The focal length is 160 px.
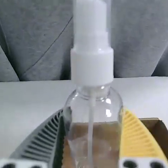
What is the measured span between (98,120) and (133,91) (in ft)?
1.193

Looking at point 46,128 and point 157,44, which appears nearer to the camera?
point 46,128

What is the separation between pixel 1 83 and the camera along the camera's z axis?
0.389 metres

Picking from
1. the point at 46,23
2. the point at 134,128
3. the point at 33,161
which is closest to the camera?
the point at 33,161

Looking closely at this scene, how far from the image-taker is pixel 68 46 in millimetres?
376

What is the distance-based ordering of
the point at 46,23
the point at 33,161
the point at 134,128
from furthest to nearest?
the point at 46,23, the point at 134,128, the point at 33,161

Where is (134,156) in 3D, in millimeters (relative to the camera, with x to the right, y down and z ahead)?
(26, 38, 83)

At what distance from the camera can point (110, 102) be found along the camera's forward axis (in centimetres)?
10.5

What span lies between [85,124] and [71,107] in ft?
0.050

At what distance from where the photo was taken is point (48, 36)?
0.356 meters

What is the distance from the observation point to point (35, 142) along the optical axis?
0.299ft

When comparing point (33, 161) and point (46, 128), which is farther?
point (46, 128)

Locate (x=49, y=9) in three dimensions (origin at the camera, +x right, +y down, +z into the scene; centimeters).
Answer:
(-6.9, -14.8, 31.9)

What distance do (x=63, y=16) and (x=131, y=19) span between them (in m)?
0.155

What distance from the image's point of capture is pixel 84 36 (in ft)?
0.291

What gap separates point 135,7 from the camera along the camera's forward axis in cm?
34.6

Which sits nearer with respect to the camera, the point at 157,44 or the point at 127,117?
the point at 127,117

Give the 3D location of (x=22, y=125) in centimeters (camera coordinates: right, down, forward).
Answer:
(-11.6, 7.8, 30.0)

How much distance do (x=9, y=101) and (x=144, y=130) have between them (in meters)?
0.315

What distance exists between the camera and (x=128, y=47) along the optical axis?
1.358ft

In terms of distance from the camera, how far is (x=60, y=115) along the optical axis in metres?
0.118

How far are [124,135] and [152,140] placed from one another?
0.054ft

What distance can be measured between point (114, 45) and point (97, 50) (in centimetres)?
33.0
